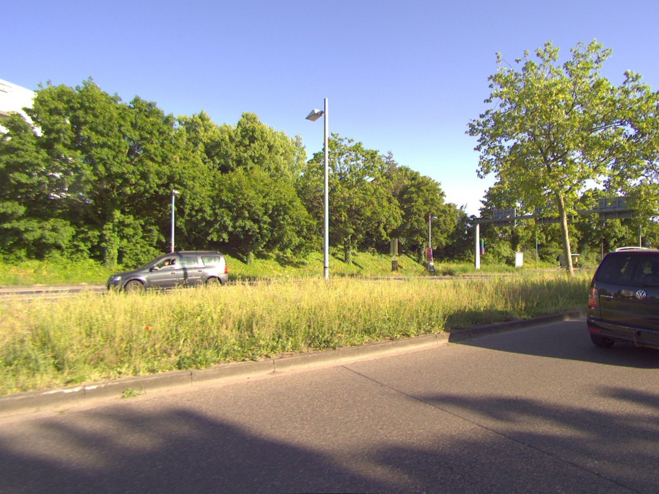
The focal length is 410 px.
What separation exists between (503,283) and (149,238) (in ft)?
94.4

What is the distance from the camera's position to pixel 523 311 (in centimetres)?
853

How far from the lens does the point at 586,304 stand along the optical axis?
18.4ft

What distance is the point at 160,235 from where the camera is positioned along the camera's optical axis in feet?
106

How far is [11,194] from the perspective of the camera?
2599cm

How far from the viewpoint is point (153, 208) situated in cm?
3226

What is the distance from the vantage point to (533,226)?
68.3 meters

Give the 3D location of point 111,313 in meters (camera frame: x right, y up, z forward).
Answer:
(-2.92, -0.85, 5.48)

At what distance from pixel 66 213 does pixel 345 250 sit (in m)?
24.5

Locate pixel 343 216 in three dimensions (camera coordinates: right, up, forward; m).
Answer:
(1.56, 3.18, 43.79)

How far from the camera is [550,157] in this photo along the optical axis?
698 inches

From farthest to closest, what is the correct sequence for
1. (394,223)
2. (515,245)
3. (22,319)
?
(515,245), (394,223), (22,319)

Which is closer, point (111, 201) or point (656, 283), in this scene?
point (656, 283)

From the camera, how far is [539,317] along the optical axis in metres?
8.73

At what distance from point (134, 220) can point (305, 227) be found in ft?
55.8

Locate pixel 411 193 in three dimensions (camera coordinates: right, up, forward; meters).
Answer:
(9.38, 5.90, 46.31)

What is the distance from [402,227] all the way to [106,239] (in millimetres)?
29737

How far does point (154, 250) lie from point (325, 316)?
29.2m

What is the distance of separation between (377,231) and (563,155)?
31.4m

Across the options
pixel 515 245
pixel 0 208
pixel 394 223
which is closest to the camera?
pixel 0 208

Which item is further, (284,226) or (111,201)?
(284,226)

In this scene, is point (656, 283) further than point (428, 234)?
No

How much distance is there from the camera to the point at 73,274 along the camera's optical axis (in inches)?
1005
